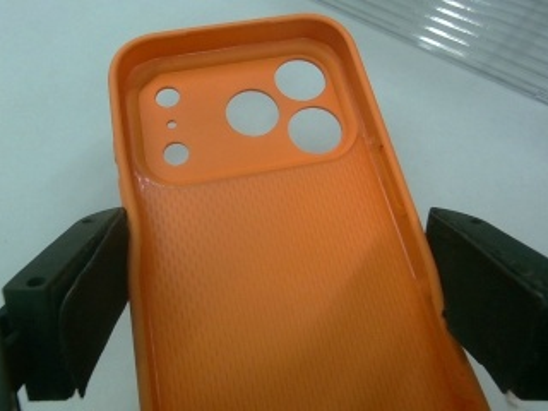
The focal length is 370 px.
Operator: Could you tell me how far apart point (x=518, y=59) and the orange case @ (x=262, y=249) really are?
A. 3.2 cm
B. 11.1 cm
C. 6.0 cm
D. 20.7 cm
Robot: D
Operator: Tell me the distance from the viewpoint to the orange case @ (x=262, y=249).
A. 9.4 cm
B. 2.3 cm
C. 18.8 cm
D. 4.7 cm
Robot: A
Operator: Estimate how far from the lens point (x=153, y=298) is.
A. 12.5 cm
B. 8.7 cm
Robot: B
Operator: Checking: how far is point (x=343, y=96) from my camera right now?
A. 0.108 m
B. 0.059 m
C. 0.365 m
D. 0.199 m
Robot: A
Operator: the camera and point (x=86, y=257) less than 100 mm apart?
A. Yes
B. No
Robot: A
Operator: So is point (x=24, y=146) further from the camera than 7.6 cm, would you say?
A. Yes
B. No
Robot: A
